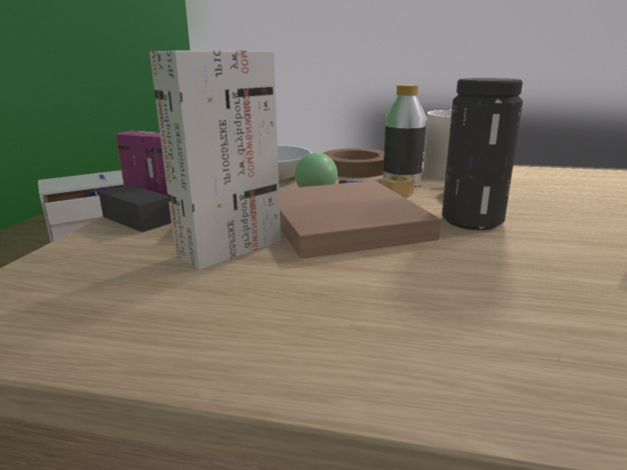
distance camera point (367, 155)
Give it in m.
About 0.773m
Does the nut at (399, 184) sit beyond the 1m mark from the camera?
No
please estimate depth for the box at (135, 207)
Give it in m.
About 0.480m
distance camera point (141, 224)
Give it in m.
About 0.485m
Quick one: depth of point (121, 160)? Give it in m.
About 0.561m
